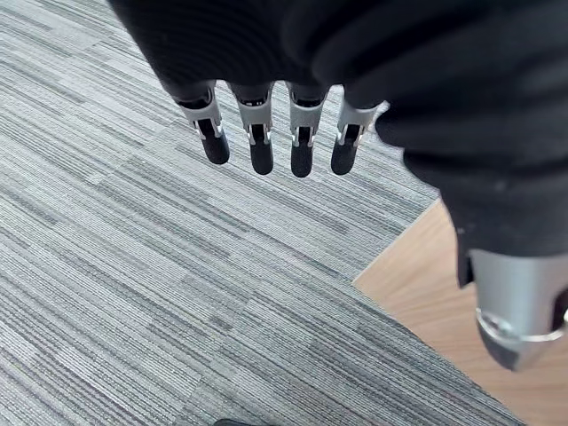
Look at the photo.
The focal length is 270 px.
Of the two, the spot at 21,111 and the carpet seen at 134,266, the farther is the spot at 21,111.
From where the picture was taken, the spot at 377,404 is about 50.5 centimetres away.
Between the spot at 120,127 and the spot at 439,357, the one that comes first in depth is the spot at 439,357.
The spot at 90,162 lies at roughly 70.4 centimetres from the camera.
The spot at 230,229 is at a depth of 65.2 centimetres.
